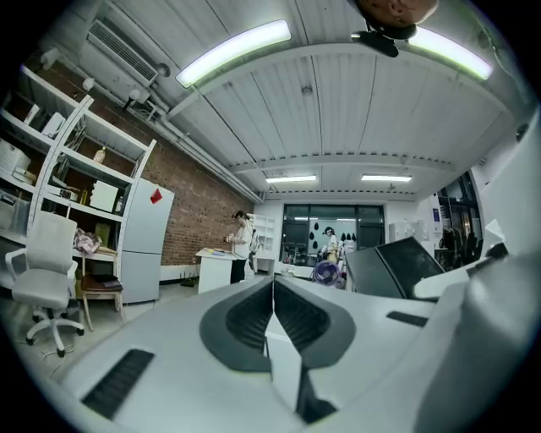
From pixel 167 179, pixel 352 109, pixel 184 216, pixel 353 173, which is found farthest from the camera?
pixel 353 173

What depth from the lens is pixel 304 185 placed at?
3.943 meters

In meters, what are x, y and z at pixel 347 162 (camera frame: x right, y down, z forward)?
(1.518, -1.079, 2.230)

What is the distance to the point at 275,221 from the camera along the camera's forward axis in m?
4.409

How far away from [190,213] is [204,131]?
169.3 cm

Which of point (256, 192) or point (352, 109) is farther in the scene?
point (256, 192)

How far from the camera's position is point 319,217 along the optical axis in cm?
432.0

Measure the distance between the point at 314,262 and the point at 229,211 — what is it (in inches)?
126.30

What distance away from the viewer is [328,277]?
70.4 cm

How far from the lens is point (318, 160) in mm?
2444

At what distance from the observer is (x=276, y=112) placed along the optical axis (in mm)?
1656

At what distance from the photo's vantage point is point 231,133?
2118mm

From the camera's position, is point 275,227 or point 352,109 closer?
point 352,109

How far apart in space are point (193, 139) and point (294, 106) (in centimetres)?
211.6

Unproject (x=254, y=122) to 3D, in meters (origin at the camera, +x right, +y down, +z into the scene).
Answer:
(-0.296, -1.619, 1.885)

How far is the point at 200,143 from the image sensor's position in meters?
2.382

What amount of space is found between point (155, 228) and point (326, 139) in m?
3.044
